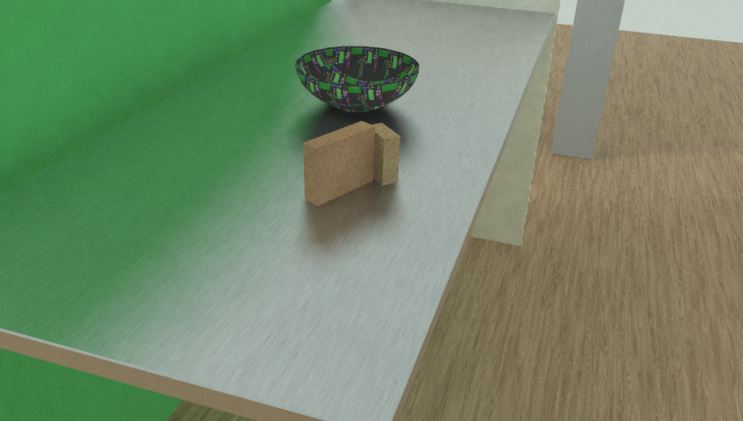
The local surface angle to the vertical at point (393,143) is 0 degrees.
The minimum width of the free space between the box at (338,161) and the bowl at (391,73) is 19.2 centimeters.
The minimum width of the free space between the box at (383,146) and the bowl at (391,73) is 16.8 centimeters.
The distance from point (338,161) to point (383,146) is 7.6 centimeters.
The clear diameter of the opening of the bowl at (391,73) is 23.4 centimeters.
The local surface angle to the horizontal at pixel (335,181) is 90 degrees.
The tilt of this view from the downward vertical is 60 degrees.
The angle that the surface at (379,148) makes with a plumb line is 0 degrees.
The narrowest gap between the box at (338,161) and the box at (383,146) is 0.4 centimeters.
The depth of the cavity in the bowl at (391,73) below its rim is 7.4 centimeters.
